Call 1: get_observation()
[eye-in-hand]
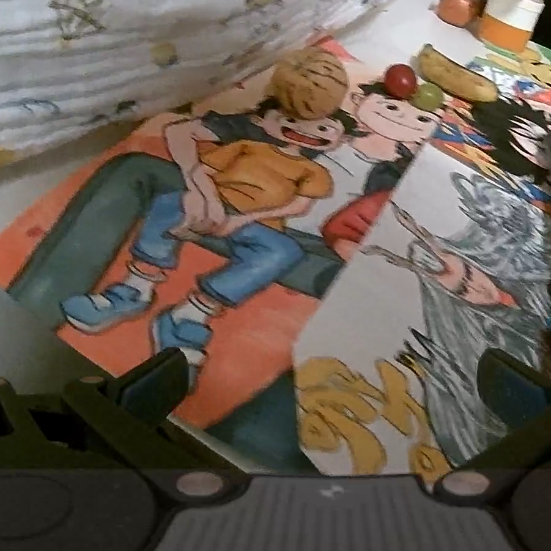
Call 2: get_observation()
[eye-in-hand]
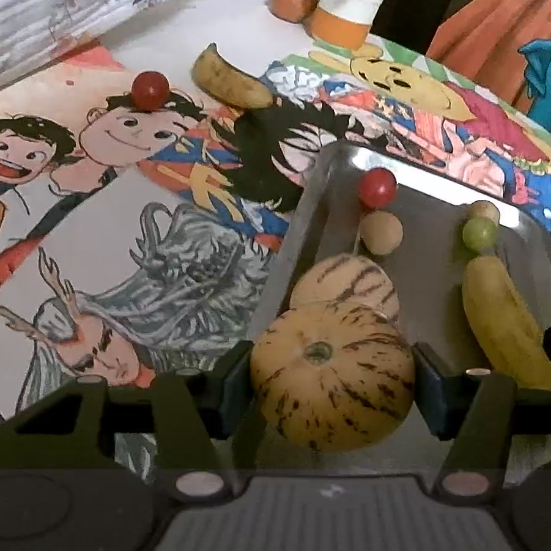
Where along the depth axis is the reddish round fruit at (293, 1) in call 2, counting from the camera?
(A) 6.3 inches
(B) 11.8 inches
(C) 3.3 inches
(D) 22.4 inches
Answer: D
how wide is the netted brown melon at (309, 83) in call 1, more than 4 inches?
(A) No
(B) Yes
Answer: A
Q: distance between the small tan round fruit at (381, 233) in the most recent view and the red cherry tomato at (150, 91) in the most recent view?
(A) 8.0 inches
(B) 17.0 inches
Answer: A
